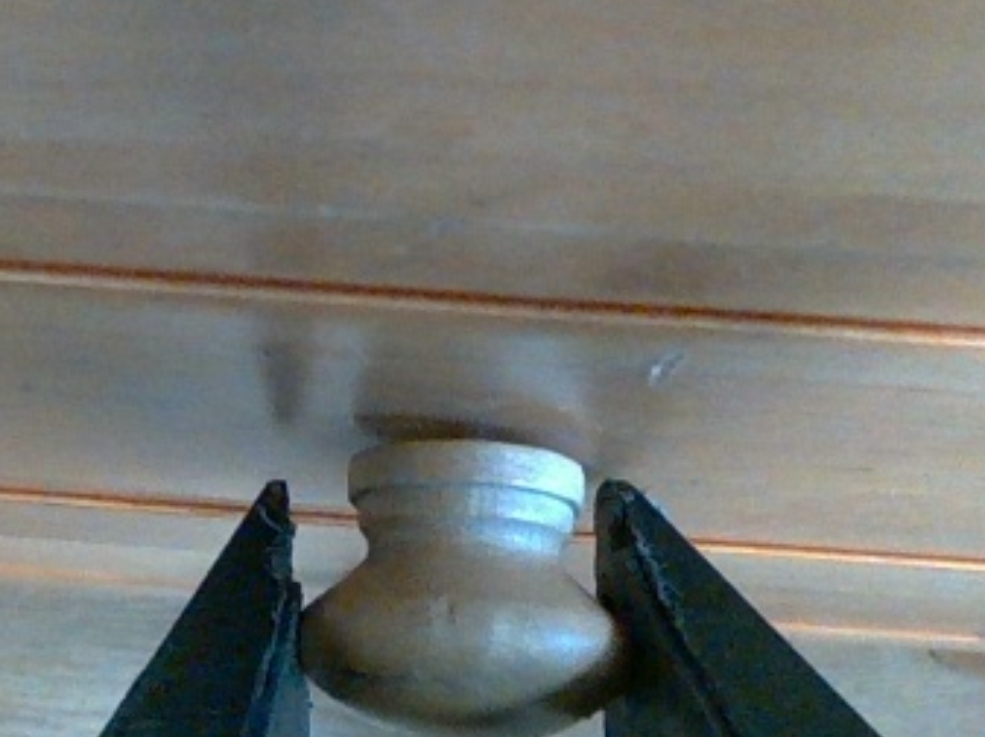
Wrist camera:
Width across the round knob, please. 1.9 centimeters.
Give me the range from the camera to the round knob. 8.1 centimeters.
